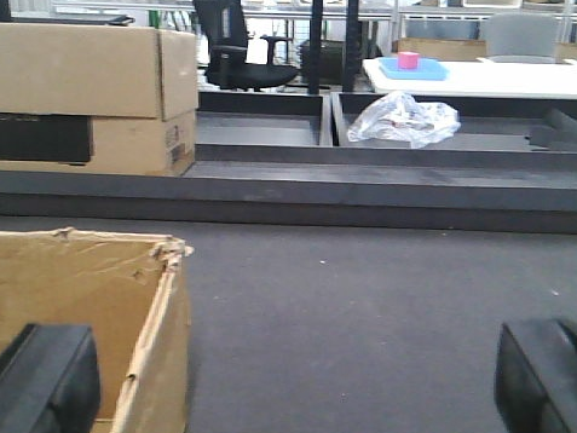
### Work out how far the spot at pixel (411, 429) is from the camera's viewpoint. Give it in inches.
From the viewpoint of this photo, the spot at pixel (411, 429) is 22.2in away.

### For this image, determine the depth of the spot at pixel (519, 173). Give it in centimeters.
The spot at pixel (519, 173) appears at a camera distance of 116.5cm.

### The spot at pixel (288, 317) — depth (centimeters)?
In camera coordinates, the spot at pixel (288, 317) has a depth of 72.2cm.

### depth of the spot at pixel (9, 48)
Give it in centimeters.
The distance between the lens and the spot at pixel (9, 48) is 86.6cm.

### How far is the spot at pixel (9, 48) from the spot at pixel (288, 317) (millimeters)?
The spot at pixel (9, 48) and the spot at pixel (288, 317) are 563mm apart.

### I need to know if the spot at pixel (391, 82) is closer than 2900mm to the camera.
yep

